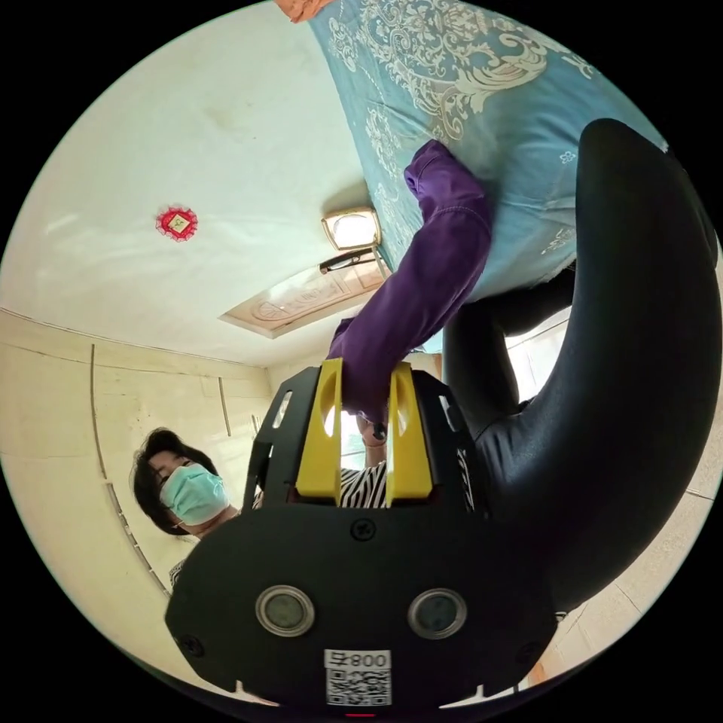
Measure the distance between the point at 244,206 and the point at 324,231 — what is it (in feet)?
2.094

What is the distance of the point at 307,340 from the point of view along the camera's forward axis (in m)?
3.625

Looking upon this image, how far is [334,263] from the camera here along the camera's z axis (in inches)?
72.72

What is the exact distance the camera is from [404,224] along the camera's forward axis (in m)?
0.741

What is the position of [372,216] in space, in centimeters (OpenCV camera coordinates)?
(5.4, -104.7, 125.2)

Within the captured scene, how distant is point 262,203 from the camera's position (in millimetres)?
998

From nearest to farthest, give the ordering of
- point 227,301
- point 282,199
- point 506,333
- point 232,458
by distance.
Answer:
point 506,333 → point 282,199 → point 227,301 → point 232,458

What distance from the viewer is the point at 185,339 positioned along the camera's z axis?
7.022 ft

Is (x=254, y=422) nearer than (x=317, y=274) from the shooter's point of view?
No

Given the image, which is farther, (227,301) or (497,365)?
(227,301)

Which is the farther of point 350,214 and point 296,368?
point 296,368

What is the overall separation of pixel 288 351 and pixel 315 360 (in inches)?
21.99

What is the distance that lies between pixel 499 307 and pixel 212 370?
375.2 cm

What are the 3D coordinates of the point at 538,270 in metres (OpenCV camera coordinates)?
(0.460, -0.255, 0.408)

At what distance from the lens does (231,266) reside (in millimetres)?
1414

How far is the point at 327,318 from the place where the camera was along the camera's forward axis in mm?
3016

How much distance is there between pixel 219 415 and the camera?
284.8 cm

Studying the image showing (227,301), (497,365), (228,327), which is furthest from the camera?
(228,327)

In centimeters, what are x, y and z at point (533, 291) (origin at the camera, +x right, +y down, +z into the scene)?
(52.1, -23.2, 50.2)

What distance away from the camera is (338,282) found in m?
2.387

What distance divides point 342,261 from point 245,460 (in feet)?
11.031

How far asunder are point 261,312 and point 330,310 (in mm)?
958

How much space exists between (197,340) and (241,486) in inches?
91.18
